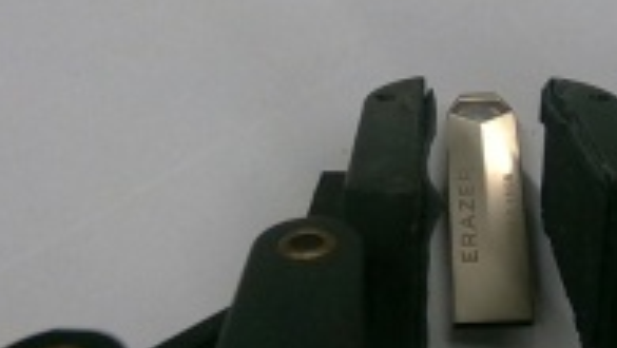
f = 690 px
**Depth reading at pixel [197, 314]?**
about 111 mm

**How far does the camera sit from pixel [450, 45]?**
about 124 mm

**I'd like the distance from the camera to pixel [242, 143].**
about 123 mm

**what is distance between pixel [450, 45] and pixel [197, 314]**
about 63 mm

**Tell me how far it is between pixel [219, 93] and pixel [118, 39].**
about 25 mm

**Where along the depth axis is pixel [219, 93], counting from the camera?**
about 128 mm

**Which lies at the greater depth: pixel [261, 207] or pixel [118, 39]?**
pixel [118, 39]

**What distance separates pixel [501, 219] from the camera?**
about 95 mm

